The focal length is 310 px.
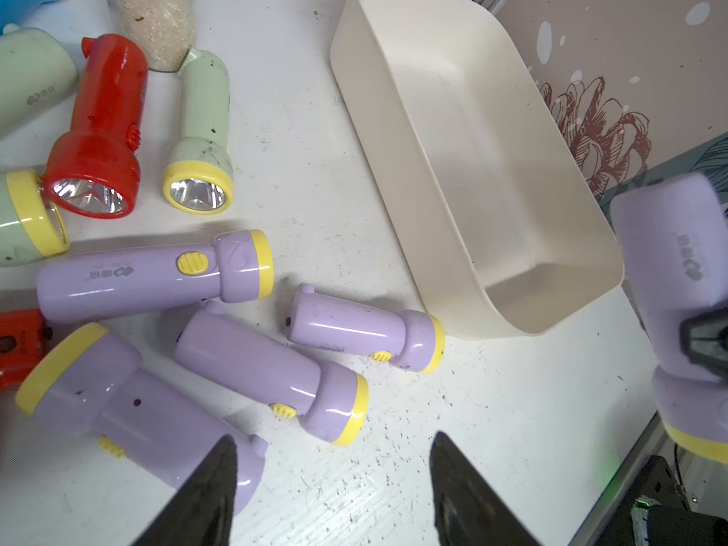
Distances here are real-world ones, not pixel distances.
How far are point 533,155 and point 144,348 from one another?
469 mm

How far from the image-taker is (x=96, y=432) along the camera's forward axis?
0.138m

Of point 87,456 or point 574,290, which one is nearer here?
point 87,456

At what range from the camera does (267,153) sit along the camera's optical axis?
273 mm

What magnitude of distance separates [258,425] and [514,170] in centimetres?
43.2

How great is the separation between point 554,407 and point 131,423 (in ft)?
1.299

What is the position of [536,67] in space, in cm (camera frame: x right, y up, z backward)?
(32.5, 36.8, -63.2)

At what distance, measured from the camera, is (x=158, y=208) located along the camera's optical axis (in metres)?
0.210

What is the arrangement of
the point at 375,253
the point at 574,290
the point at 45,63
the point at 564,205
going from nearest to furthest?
the point at 45,63 → the point at 375,253 → the point at 574,290 → the point at 564,205

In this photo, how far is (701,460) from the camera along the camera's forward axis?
0.486 meters

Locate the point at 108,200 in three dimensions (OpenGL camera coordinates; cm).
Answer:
(-15.5, 4.1, -17.3)

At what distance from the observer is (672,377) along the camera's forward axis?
16.8cm

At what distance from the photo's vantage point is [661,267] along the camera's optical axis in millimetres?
159

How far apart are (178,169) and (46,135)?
0.098m

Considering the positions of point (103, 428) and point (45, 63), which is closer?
point (103, 428)

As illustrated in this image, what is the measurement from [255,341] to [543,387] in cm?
32.7

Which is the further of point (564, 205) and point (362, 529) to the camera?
point (564, 205)

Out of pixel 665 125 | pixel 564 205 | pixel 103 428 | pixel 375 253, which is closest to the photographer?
pixel 103 428

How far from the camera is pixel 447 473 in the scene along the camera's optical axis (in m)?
0.086

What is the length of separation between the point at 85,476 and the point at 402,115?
0.309 meters

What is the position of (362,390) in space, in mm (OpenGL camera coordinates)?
(-2, -71, -203)

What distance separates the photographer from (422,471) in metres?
0.259

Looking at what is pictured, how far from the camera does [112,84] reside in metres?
0.185
